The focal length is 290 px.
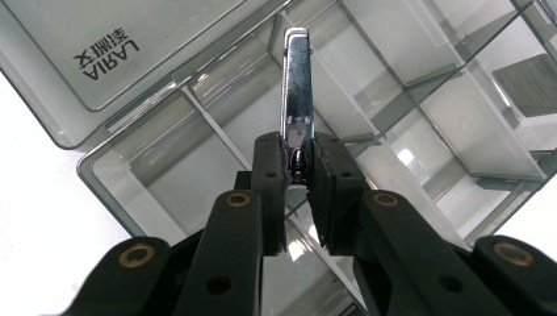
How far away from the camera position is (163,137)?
0.142m

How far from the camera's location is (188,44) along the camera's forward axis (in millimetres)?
125

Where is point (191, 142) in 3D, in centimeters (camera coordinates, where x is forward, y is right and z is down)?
(14.4, -4.4, -0.8)

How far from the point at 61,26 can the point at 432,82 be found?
6.65 inches

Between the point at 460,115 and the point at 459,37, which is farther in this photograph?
the point at 459,37

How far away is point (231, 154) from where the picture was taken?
147 mm

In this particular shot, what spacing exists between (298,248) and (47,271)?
122 millimetres

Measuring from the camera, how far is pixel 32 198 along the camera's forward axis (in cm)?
13.4

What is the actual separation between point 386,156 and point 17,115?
0.560 feet

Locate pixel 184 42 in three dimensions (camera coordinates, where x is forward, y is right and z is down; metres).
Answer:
(0.126, -0.042, -0.051)

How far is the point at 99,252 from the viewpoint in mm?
138

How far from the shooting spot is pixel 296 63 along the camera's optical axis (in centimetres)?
9.1

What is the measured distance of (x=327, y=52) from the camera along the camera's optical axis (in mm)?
154

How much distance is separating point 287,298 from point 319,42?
13.7 cm

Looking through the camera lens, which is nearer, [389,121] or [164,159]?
[389,121]

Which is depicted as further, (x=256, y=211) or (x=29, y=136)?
(x=29, y=136)

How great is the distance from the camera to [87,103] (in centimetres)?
12.1
